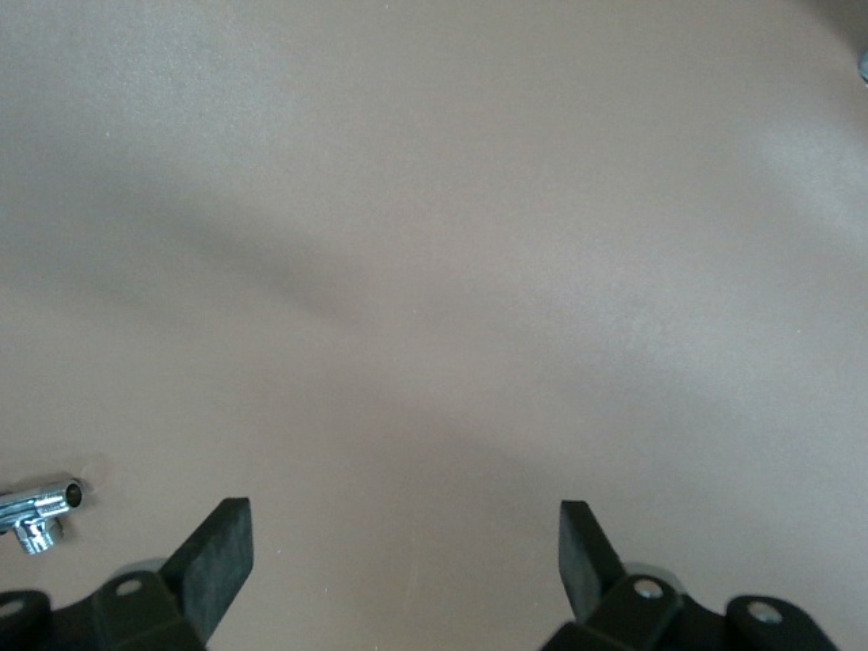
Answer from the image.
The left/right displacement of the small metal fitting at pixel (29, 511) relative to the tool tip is 23 cm to the left.
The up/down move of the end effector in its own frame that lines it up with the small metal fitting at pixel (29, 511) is 5 cm down.
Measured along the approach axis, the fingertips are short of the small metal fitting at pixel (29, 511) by 13 cm.
